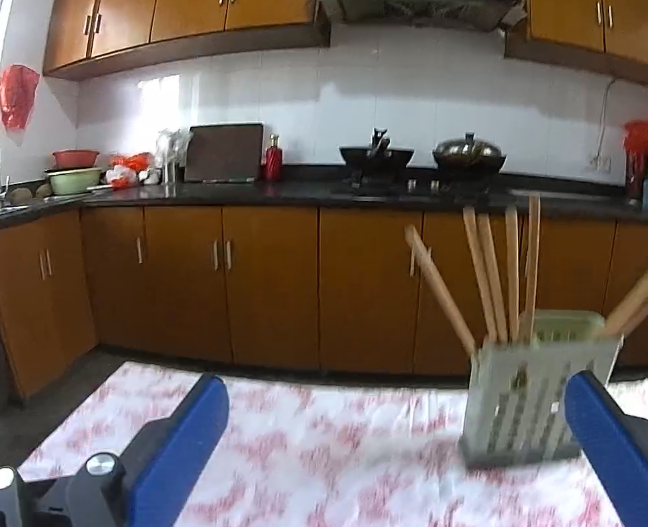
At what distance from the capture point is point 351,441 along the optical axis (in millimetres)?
398

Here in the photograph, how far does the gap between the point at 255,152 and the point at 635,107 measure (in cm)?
206.2

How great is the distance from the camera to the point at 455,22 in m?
1.646

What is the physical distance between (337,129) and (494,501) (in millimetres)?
1880

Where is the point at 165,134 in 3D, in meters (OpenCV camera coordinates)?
(-0.859, -0.667, 1.986)

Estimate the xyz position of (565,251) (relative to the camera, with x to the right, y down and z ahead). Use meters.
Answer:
(0.913, -0.049, 1.370)

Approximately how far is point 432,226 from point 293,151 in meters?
0.907

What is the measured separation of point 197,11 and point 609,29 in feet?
6.149

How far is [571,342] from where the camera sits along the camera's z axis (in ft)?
0.953

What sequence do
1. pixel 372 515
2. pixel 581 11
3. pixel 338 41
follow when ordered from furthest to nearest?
pixel 338 41 → pixel 581 11 → pixel 372 515

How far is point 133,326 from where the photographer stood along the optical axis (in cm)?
175.3

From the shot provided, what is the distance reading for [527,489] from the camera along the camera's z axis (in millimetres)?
301

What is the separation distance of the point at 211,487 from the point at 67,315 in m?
1.655

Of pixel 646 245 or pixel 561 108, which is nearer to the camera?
pixel 646 245

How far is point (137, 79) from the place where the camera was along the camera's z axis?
2072mm

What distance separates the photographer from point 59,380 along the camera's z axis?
1.537 meters

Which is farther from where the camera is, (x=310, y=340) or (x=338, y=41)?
(x=338, y=41)

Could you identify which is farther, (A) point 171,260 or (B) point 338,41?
(B) point 338,41

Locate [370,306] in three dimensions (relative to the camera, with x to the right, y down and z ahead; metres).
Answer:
(0.174, 0.163, 1.543)

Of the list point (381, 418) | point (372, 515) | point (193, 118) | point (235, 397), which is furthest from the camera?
point (193, 118)

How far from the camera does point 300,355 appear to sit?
5.387ft

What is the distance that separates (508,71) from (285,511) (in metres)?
2.083

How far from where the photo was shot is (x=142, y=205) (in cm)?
159.7
